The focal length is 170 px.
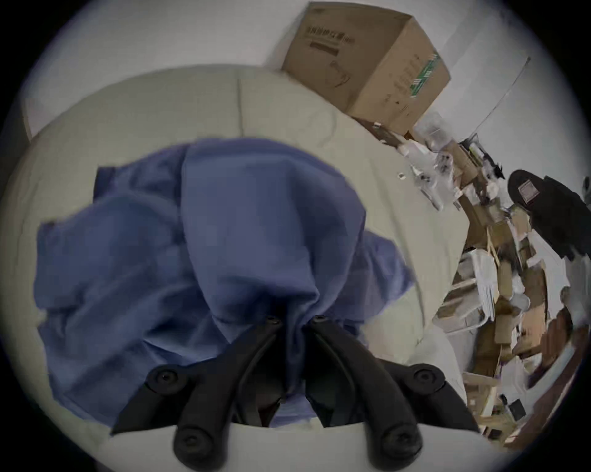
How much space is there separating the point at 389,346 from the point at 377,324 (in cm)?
3.2

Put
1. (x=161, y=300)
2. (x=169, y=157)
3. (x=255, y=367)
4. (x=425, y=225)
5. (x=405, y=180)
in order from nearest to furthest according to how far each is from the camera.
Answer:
1. (x=255, y=367)
2. (x=161, y=300)
3. (x=169, y=157)
4. (x=425, y=225)
5. (x=405, y=180)

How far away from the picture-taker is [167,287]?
4.30 inches

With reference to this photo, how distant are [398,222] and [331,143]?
0.616 feet

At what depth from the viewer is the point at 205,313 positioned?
117 millimetres

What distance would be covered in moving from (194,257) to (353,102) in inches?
26.77

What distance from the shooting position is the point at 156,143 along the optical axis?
16.3 centimetres

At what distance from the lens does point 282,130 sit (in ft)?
0.853

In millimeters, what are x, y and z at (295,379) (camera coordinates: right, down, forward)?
(0, 86, 83)

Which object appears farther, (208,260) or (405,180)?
(405,180)

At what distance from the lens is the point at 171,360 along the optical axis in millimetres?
92

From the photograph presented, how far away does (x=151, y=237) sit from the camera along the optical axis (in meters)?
0.119

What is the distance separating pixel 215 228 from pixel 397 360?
0.756 ft

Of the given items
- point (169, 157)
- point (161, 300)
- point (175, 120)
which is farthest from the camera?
point (175, 120)

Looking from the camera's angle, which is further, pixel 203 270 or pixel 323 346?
pixel 203 270

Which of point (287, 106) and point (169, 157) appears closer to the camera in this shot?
point (169, 157)

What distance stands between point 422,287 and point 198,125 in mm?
413

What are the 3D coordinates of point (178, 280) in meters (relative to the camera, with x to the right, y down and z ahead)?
(-0.093, 0.034, 0.116)

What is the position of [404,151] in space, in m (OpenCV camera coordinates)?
(0.383, -0.301, 0.496)

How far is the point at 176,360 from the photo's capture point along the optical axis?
93 millimetres

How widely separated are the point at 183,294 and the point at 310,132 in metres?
0.321

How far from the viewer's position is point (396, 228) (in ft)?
0.805

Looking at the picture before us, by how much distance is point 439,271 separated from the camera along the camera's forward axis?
248mm
